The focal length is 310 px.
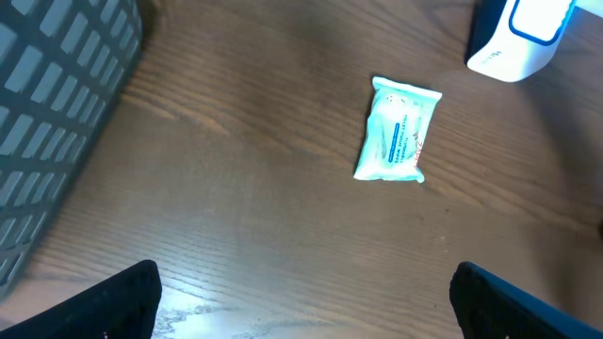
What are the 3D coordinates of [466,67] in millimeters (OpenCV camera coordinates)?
(231, -146, 430)

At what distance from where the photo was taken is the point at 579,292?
44.4 cm

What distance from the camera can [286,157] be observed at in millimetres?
363

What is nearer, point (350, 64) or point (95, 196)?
point (95, 196)

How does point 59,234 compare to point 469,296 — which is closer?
point 469,296

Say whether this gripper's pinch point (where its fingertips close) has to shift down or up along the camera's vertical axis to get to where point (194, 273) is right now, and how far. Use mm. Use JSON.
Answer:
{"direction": "down", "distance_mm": 78}

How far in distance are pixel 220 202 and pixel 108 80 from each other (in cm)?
15.9

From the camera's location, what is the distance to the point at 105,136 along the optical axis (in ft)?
1.05

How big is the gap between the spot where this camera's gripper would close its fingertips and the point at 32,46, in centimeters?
18.6

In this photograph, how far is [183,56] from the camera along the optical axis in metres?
0.34

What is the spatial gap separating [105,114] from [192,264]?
18.2cm

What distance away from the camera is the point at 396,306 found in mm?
379

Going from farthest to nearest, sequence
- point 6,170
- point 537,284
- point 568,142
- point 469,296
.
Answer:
point 568,142 > point 537,284 > point 6,170 > point 469,296

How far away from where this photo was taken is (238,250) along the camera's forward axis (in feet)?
1.12

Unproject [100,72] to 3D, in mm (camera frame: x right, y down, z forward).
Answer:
(-162, -78, 242)

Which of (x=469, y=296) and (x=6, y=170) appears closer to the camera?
(x=469, y=296)

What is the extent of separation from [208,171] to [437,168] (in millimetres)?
292

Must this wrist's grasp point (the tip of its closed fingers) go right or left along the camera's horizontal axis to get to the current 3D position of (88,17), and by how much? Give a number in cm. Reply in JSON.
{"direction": "left", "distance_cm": 13.9}

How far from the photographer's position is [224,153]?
13.68 inches

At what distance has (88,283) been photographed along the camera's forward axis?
30.7 centimetres

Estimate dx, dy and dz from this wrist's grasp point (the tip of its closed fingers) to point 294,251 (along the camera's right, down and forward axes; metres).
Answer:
(-0.010, 0.061, 0.261)

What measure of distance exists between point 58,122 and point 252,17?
24.1 cm

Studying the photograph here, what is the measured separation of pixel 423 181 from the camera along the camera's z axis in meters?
0.40

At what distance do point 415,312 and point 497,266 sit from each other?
136mm

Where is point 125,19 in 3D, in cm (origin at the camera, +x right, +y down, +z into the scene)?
(-14.5, -12.3, 24.6)

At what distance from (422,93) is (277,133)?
186 mm

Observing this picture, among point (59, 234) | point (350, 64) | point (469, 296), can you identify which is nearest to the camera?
point (469, 296)
